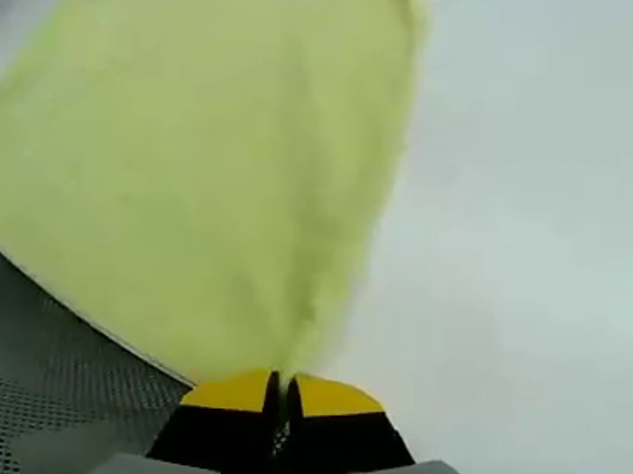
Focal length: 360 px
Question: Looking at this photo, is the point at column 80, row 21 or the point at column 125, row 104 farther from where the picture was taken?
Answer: The point at column 80, row 21

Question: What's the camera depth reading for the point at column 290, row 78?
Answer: 0.171 meters

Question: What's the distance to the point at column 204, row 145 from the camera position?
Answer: 0.167 meters

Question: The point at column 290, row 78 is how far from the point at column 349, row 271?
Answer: 0.101 meters

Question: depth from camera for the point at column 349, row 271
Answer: 0.140 meters

